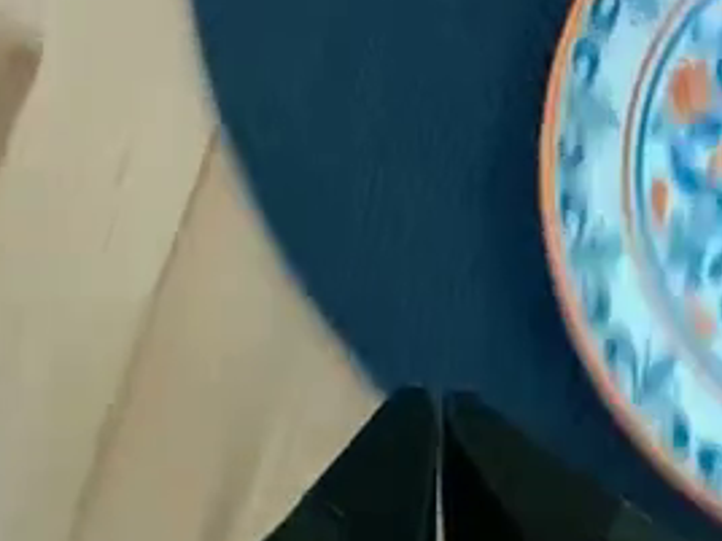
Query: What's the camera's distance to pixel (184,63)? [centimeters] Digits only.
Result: 23
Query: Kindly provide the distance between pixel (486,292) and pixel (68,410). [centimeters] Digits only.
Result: 11
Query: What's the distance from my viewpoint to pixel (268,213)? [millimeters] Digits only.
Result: 226
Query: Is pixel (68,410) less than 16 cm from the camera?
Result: no
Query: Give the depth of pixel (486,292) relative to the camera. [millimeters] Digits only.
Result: 234
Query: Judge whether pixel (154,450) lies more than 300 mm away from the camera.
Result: no
